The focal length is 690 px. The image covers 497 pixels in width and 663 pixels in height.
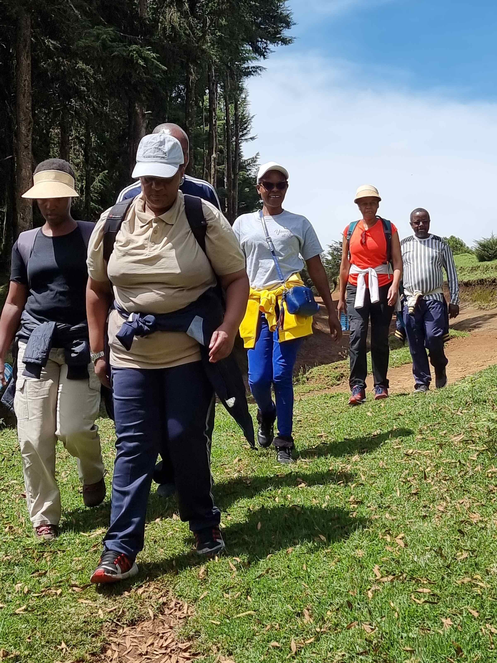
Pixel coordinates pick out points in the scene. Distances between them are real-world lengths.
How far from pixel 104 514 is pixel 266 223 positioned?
277cm

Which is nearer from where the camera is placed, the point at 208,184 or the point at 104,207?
the point at 208,184

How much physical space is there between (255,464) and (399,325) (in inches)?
156

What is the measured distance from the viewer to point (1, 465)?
24.3ft

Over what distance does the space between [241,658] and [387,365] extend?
6043 mm

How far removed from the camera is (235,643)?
331 cm

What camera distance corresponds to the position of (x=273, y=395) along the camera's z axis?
13469 millimetres

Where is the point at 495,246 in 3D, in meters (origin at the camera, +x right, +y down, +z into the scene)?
(10.03, -3.47, 27.91)

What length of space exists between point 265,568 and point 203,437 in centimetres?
83

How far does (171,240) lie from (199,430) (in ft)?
3.61

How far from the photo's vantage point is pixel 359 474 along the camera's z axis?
5371 millimetres

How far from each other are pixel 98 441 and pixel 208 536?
1307 millimetres

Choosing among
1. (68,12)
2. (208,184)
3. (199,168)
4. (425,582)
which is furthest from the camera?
(199,168)

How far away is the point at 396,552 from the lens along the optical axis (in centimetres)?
391

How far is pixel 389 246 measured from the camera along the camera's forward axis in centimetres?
820

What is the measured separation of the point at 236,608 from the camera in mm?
3602

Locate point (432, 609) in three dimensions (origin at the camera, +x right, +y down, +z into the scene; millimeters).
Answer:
(892, 1346, 3334)

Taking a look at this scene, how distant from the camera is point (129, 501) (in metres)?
3.84

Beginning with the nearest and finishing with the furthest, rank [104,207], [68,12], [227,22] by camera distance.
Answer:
[68,12]
[227,22]
[104,207]

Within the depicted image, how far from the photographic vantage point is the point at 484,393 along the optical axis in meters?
7.15

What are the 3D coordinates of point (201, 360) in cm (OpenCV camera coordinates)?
(-27, 17, 402)

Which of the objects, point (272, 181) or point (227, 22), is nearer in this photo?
point (272, 181)
